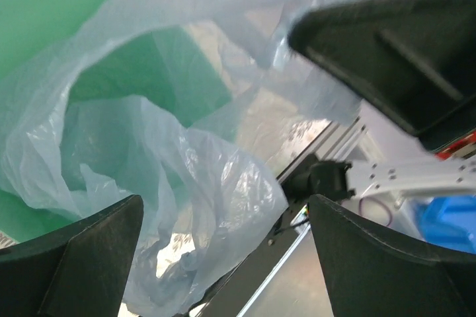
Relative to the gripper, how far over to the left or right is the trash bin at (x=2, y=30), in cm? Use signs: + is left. 18.4
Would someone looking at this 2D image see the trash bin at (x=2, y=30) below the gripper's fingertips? Nope.
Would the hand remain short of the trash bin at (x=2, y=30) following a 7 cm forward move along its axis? Yep.
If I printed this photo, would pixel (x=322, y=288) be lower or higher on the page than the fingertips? Lower.
